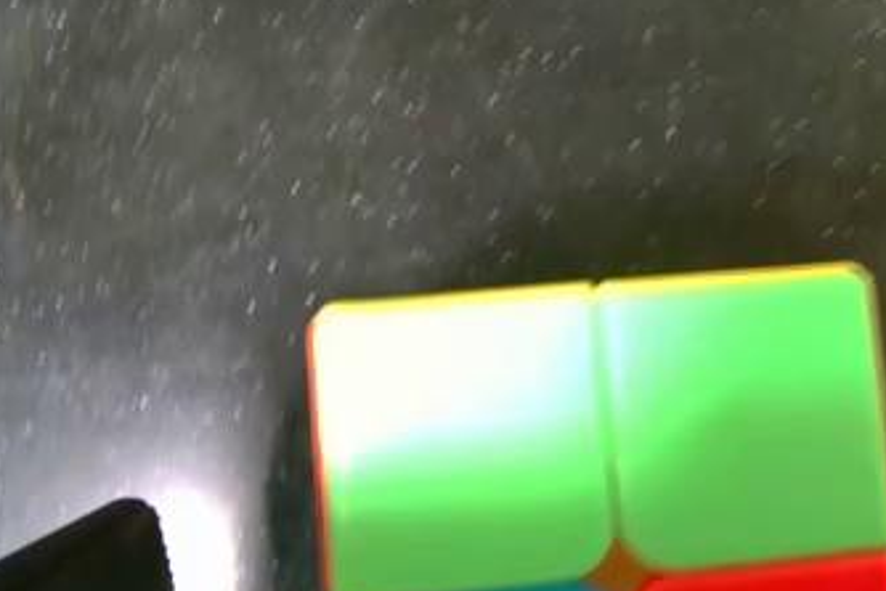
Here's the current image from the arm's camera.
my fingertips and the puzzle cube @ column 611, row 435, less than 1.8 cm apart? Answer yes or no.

no

